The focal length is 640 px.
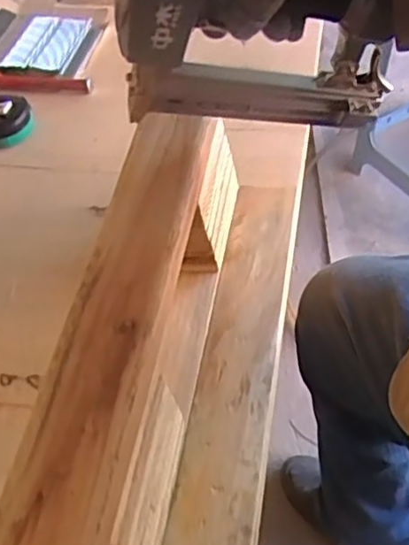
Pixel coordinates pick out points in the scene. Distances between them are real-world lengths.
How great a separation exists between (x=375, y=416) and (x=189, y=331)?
1.014ft

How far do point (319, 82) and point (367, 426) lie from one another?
0.426 m

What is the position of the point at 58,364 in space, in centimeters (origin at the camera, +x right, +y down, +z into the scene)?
(-9.3, 6.0, 42.7)

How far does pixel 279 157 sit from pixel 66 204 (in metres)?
0.233

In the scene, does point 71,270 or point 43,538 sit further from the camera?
point 71,270

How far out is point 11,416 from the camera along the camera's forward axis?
554 mm

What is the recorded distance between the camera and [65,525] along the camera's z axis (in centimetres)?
35.0

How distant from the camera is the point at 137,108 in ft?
1.650

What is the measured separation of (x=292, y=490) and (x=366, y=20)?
76.5 centimetres

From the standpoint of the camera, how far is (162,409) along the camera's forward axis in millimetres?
450

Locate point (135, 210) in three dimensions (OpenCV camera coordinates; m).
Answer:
(-0.052, -0.048, 0.515)

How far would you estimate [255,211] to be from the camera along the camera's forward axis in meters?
0.638

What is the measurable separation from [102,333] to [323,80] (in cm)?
26.7

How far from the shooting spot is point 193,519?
1.446 feet

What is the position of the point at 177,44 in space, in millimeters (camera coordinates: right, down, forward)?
(-17, -151, 445)

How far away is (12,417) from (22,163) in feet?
1.035

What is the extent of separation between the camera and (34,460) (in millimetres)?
383

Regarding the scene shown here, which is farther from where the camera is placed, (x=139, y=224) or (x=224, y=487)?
(x=139, y=224)

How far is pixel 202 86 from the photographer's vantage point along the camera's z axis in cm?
49.5

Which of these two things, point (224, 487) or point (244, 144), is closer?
point (224, 487)

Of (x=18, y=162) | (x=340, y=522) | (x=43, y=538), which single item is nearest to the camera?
(x=43, y=538)

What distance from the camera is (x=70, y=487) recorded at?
1.184ft

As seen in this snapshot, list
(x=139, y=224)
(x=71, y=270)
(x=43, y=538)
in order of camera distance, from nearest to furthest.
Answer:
1. (x=43, y=538)
2. (x=139, y=224)
3. (x=71, y=270)
